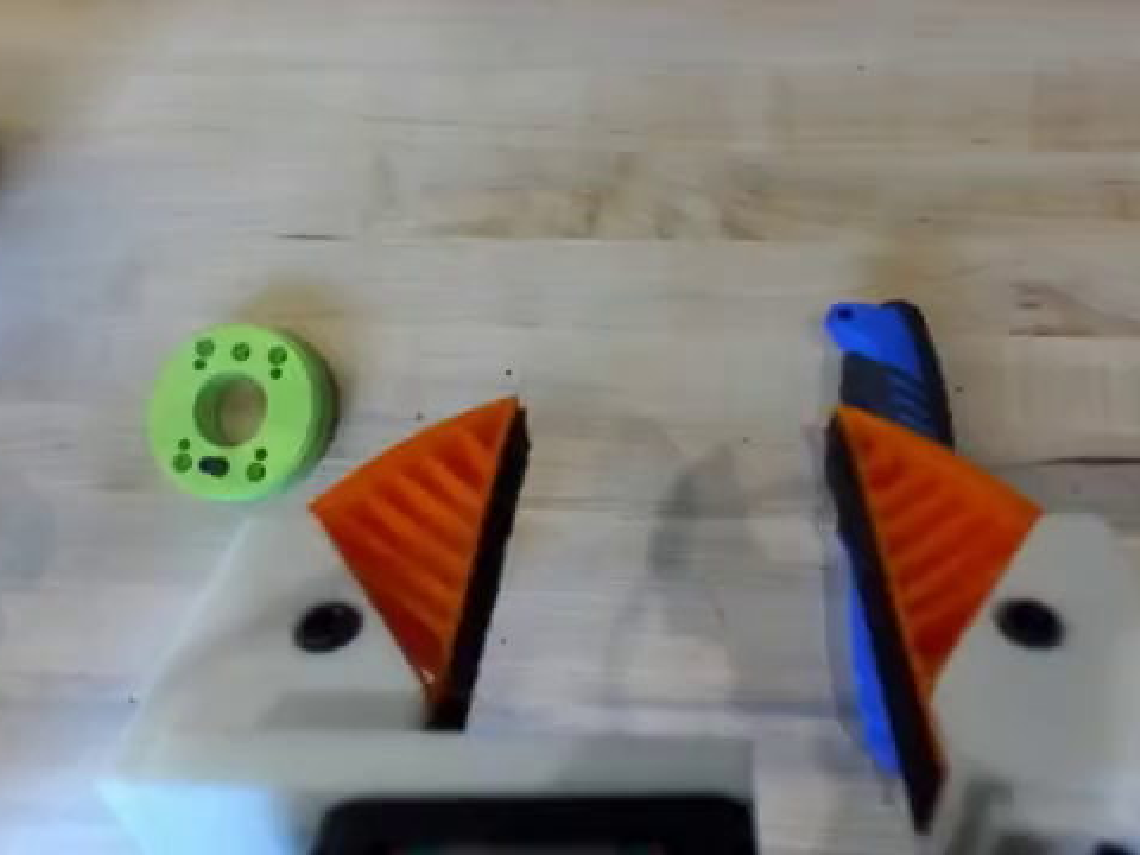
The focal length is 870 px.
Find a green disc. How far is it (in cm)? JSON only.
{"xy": [229, 466], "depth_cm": 42.1}
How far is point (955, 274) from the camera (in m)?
0.42
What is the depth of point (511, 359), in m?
0.43
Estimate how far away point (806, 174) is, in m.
0.43
